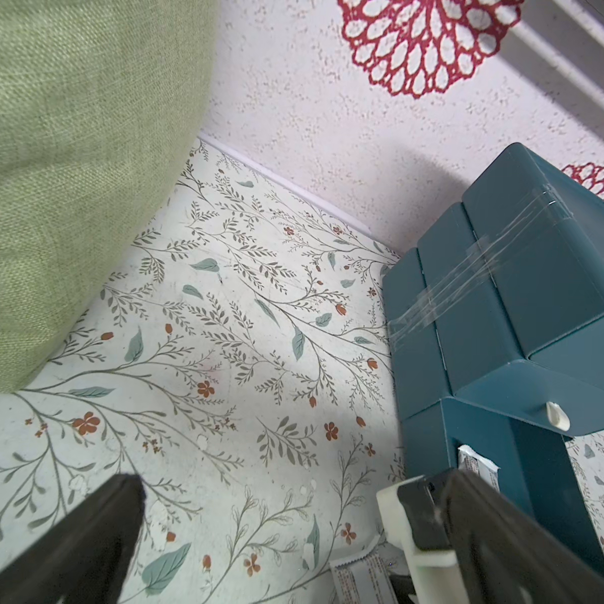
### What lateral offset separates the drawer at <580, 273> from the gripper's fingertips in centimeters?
20.9 cm right

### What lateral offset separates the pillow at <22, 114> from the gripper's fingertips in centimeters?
12.2 cm left

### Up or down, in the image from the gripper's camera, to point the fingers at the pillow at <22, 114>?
Up

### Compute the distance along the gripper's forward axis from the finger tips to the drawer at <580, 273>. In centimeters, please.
17.2 cm

